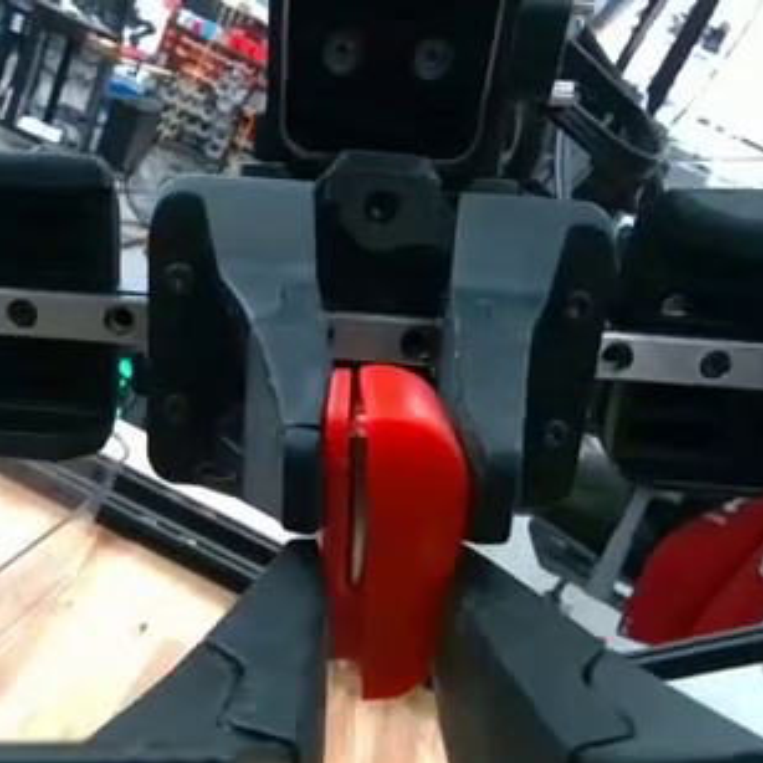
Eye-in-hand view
Question: Depth reading at the red staple remover? (Unit: cm) Roughly is fine. Digits only.
Answer: 9

Question: Length of the red staple remover (longest side)? (Unit: cm) Roughly is fine. Digits only.
Answer: 4

